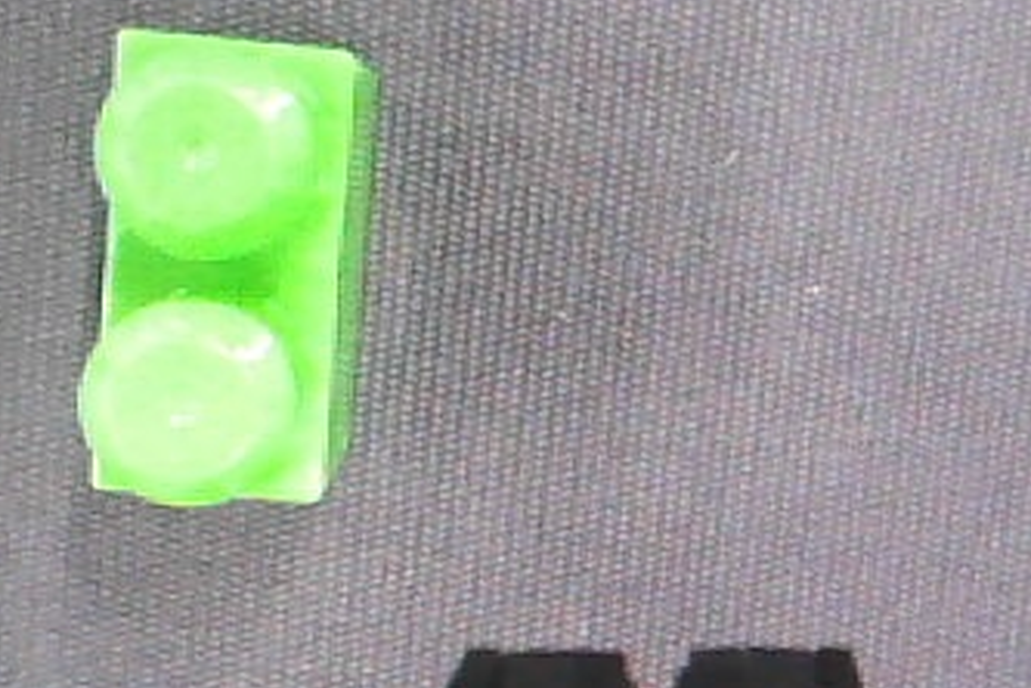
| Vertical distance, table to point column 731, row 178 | 0.0 cm. |
